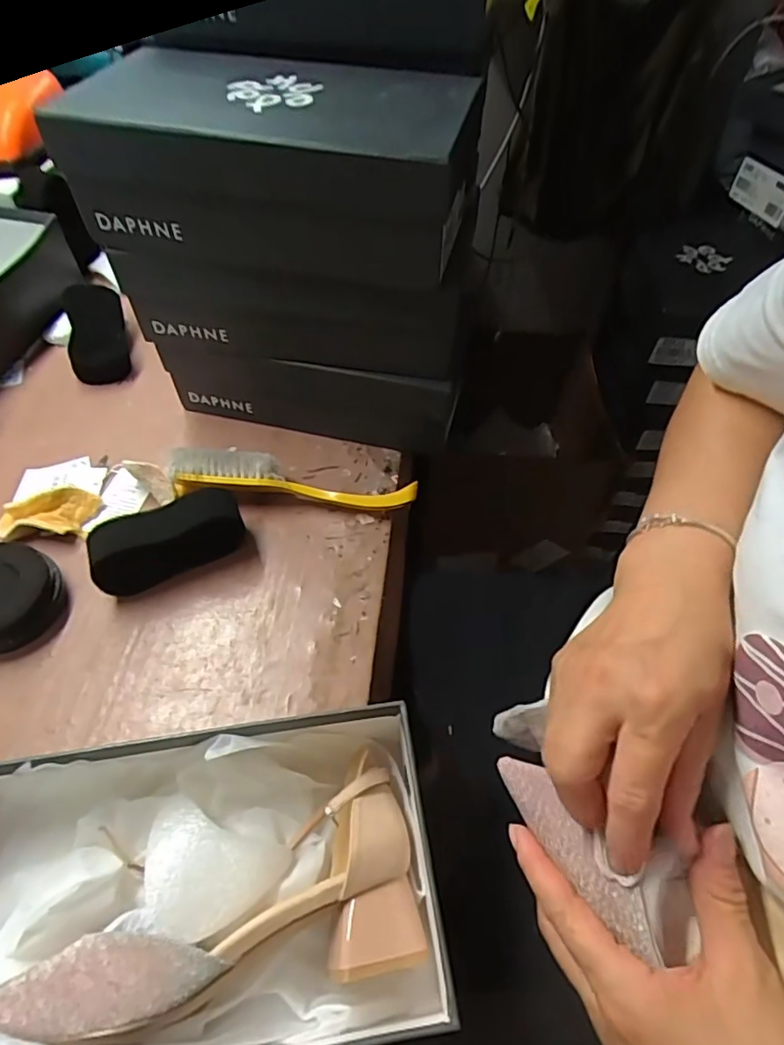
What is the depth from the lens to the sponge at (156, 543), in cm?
49.8
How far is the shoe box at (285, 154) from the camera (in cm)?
46.1
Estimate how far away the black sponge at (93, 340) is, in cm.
67.8
